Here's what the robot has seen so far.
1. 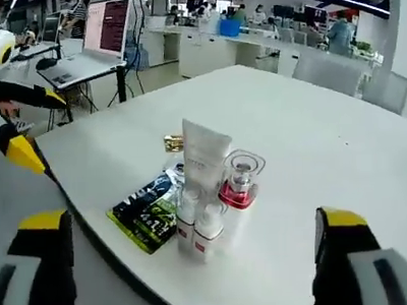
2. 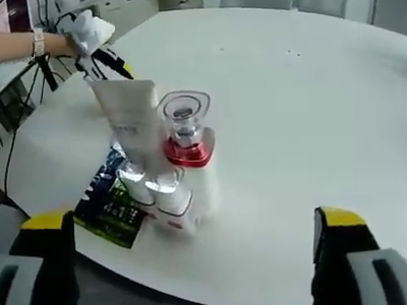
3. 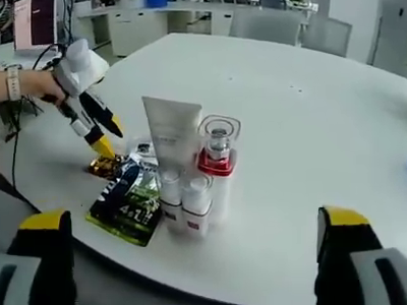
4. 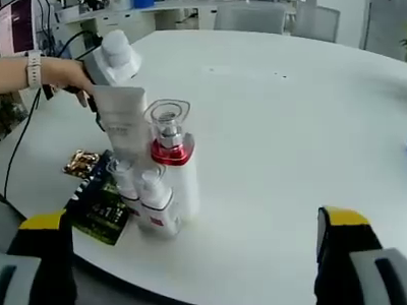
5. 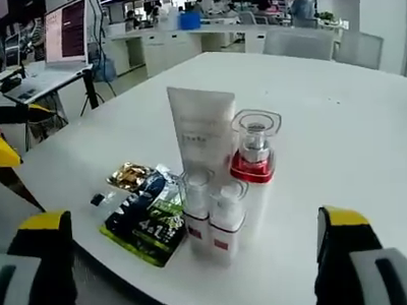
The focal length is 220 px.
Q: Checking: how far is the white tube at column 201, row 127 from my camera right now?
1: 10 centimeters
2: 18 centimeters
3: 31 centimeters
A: 2: 18 centimeters
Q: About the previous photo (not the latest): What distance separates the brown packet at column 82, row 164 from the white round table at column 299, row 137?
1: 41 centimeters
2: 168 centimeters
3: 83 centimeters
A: 1: 41 centimeters
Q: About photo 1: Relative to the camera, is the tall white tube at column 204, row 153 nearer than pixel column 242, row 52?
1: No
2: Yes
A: 2: Yes
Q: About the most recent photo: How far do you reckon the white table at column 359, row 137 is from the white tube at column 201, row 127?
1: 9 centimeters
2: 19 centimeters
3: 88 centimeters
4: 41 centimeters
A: 4: 41 centimeters
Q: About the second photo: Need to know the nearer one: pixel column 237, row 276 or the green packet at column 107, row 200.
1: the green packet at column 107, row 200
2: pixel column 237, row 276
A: 2: pixel column 237, row 276
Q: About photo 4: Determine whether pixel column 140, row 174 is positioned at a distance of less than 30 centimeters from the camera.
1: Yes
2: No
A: 1: Yes
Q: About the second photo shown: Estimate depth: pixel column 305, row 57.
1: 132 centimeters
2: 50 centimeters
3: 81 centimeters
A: 2: 50 centimeters
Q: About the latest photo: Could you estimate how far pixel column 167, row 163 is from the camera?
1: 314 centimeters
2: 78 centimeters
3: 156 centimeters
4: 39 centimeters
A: 4: 39 centimeters
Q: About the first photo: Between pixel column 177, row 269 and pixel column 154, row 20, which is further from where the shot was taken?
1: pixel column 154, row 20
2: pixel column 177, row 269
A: 1: pixel column 154, row 20
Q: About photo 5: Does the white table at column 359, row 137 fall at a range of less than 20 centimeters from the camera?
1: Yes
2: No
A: 2: No
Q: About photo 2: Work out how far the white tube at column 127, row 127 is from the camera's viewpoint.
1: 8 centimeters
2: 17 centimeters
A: 2: 17 centimeters
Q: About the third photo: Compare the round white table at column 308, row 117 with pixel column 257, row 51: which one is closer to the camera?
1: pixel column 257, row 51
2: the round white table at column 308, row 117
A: 2: the round white table at column 308, row 117
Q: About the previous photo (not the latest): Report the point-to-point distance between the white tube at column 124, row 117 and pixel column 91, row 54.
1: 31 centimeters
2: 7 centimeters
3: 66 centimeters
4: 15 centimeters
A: 4: 15 centimeters
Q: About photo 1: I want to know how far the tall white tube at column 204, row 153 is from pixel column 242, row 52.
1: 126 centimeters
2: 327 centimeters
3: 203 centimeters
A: 2: 327 centimeters
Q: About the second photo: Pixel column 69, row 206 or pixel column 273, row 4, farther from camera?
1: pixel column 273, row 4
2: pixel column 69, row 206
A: 1: pixel column 273, row 4
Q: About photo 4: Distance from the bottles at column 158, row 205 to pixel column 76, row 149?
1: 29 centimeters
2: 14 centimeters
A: 1: 29 centimeters
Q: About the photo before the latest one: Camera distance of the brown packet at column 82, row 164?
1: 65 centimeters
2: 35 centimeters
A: 2: 35 centimeters
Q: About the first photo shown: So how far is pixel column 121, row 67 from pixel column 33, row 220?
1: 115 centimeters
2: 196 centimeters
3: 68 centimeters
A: 3: 68 centimeters
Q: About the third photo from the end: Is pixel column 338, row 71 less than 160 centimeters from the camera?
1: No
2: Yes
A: 2: Yes
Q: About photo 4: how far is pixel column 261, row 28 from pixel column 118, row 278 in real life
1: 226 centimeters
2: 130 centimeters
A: 2: 130 centimeters
